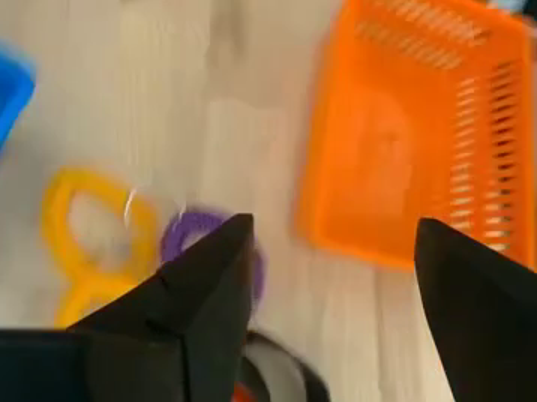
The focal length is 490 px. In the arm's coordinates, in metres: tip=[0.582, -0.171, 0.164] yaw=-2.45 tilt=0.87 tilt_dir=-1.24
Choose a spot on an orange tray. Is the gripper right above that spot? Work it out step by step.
Orange tray: at (432, 132)
Where the gripper would land: (181, 319)
Error right in the picture ≈ 0.171 m
Error up in the picture ≈ 0.139 m
Picture right, in the arm's axes = (cos(yaw), sin(yaw)) = (cos(-2.45), sin(-2.45)) = (-0.770, -0.638)
Picture up, in the arm's axes = (-sin(yaw), cos(yaw)) = (0.638, -0.770)
Move = error right * picture right + error up * picture up = 0.171 * (-0.770, -0.638) + 0.139 * (0.638, -0.770) = (-0.043, -0.216) m
Target = tip + move = (0.582, -0.171) + (-0.043, -0.216) = (0.539, -0.387) m
Length of the move = sqrt((-0.043)^2 + (-0.216)^2) = 0.220 m
Lined up (within 0.02 m)? 0.220 >= 0.02, so no
